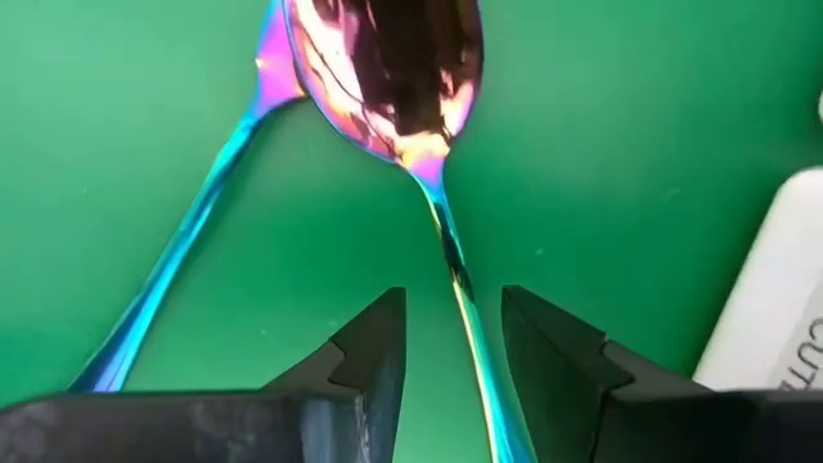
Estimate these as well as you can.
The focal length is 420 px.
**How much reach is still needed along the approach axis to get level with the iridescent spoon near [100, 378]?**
1.2 cm

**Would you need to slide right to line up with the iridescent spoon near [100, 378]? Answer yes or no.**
no

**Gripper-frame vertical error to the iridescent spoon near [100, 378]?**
down by 3.3 cm

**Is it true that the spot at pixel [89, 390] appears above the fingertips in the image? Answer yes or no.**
no

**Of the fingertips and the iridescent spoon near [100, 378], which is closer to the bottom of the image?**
the iridescent spoon near [100, 378]

